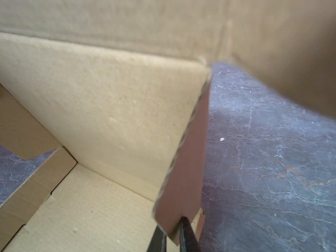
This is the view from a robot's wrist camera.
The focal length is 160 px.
Ignoring sideways offset, the box at x=105, y=112 is ahead of the fingertips along the tool axis by 3.1 cm.
Compared with the jaws, the box at x=105, y=112 is off to the left.
